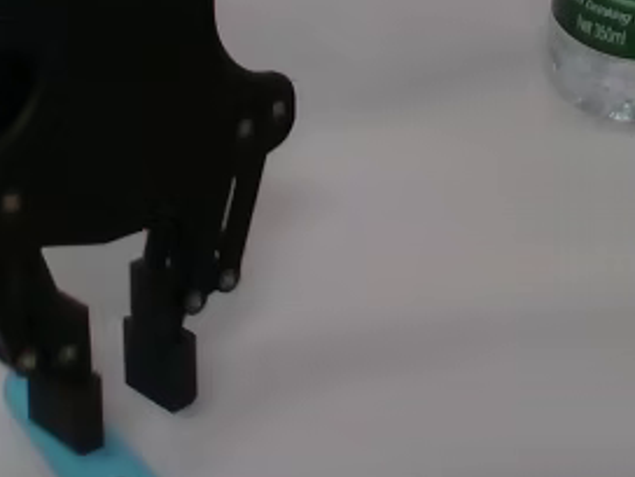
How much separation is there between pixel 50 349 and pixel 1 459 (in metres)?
0.059

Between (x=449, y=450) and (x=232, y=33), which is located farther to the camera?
(x=232, y=33)

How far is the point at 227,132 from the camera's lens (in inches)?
12.00

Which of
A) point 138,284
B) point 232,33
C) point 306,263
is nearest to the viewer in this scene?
point 138,284

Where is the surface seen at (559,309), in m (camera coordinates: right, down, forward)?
(0.067, 0.020, 0.391)

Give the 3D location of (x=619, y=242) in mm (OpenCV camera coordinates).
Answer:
(88, 1, 410)

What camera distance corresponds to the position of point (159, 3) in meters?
0.280

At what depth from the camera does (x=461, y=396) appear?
0.369 meters

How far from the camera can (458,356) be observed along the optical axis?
0.379 meters

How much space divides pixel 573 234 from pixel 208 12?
164mm

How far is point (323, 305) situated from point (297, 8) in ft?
0.493

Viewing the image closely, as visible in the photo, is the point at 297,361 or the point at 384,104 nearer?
the point at 297,361

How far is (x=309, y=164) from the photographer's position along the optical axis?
0.440 m

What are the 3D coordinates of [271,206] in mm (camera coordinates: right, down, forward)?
(-14, -9, 425)

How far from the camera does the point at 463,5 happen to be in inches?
19.86

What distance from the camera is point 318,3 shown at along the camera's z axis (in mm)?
508

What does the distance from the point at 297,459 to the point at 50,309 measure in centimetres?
8.2

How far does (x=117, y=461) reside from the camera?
0.348 m

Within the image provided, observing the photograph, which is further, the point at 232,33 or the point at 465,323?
the point at 232,33

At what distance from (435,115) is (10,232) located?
7.94 inches

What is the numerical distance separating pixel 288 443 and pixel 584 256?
0.350 feet

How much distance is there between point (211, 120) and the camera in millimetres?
300

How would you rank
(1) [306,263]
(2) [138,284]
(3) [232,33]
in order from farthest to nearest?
(3) [232,33], (1) [306,263], (2) [138,284]
